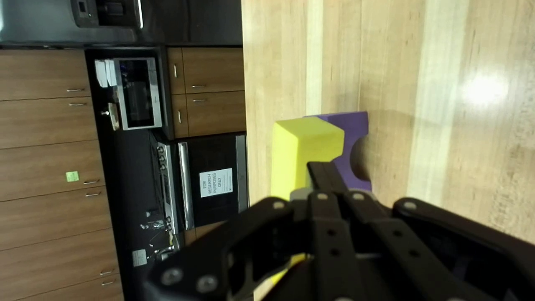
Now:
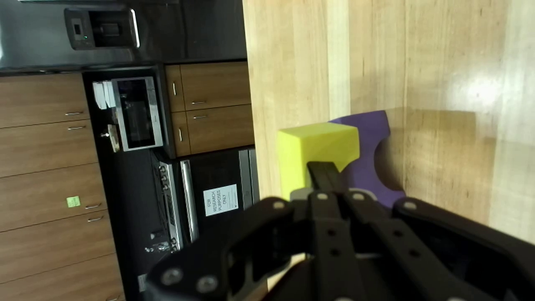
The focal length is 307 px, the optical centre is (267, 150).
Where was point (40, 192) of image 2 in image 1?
[40, 165]
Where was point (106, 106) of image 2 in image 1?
[107, 84]
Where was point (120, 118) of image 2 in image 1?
[120, 97]
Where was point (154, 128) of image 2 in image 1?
[154, 108]
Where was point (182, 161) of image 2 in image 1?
[180, 143]
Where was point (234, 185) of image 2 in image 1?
[229, 169]
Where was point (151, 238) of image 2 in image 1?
[147, 215]
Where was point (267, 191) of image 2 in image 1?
[255, 172]
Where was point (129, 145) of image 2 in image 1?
[129, 124]
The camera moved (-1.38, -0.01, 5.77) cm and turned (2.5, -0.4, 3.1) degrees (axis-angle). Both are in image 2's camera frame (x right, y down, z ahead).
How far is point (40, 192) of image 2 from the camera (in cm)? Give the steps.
Same point in image 1: (40, 165)
Lens distortion: small
With the camera's turn undone = (40, 165) rotated by (-2.5, 0.4, -3.1) degrees = (44, 191)
Shift in x = 44 - 40 = 4 px, too small to triangulate
Estimated depth ≈ 228.6 cm
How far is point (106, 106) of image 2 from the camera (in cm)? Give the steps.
Same point in image 1: (107, 84)
Lens distortion: small
With the camera's turn undone = (107, 84) rotated by (-2.5, 0.4, -3.1) degrees = (108, 107)
Shift in x = 108 - 106 = 2 px, too small to triangulate
Estimated depth ≈ 244.5 cm
